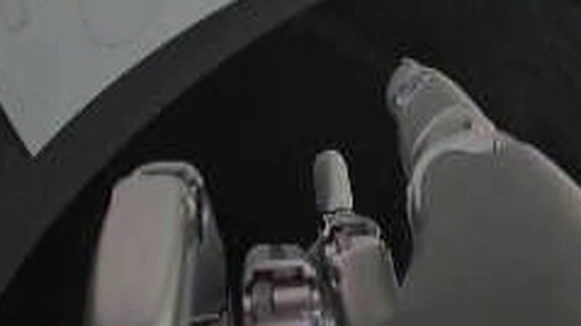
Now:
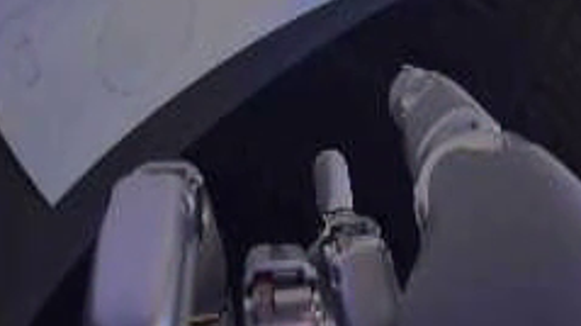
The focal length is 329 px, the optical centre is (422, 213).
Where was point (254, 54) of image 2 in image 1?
[234, 13]
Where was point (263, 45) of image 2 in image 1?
[244, 4]
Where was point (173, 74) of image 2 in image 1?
[155, 26]
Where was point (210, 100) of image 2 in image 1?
[190, 57]
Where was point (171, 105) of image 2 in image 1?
[152, 59]
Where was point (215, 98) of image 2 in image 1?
[195, 55]
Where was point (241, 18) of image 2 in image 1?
out of view
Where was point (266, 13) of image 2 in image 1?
out of view
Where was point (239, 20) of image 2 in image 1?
out of view
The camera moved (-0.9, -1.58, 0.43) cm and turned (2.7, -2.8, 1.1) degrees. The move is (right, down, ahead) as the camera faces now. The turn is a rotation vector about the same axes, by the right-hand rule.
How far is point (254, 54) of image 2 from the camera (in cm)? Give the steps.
Same point in image 1: (234, 13)
Lens distortion: too large to triangulate
Estimated depth ≈ 25.9 cm
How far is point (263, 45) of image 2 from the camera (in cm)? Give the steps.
Same point in image 1: (244, 4)
Lens distortion: too large to triangulate
Estimated depth ≈ 26.3 cm
